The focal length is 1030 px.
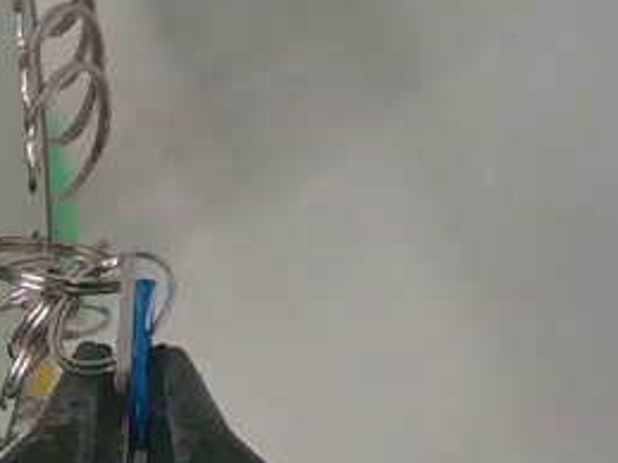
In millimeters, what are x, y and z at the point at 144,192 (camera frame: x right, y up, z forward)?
(-48, 11, 290)

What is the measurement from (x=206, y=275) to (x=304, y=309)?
0.104 feet

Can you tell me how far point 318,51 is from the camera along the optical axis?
298 mm

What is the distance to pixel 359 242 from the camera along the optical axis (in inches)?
12.28

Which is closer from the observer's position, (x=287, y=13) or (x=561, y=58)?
(x=287, y=13)

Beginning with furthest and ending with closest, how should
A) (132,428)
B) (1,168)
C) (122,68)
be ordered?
(122,68)
(1,168)
(132,428)

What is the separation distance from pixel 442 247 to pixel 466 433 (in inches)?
2.40

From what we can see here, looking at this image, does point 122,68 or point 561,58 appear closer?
point 122,68

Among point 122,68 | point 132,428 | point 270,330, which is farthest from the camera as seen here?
point 270,330

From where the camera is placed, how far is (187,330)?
302mm

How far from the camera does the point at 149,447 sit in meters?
0.100

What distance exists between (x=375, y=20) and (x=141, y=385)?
0.659 feet

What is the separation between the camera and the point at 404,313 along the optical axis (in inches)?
12.60

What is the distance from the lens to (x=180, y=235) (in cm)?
29.6

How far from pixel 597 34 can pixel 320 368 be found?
12.9cm

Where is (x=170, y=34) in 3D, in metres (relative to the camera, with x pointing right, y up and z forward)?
(-0.039, 0.055, 0.285)

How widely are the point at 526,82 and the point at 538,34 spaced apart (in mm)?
14

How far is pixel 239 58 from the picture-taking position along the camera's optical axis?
0.292m

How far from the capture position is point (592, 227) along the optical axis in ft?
1.092

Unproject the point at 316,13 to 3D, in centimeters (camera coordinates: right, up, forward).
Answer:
(0.1, 6.2, 29.6)

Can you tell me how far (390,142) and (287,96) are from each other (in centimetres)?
3.4

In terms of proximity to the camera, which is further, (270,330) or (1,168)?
(270,330)

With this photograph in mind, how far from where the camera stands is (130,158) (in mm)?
287
